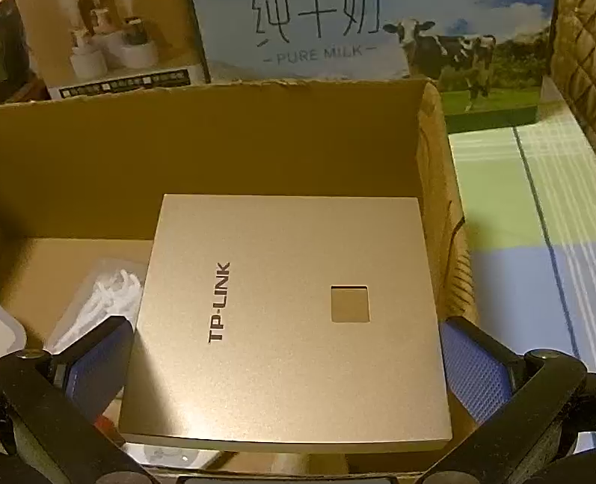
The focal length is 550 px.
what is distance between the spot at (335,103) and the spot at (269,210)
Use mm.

156 mm

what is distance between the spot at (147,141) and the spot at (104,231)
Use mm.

103 mm

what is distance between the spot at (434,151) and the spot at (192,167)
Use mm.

157 mm

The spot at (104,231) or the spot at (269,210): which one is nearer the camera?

the spot at (269,210)

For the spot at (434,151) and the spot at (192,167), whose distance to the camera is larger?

the spot at (192,167)

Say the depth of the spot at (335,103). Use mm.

301 mm

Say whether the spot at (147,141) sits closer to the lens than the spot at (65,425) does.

no

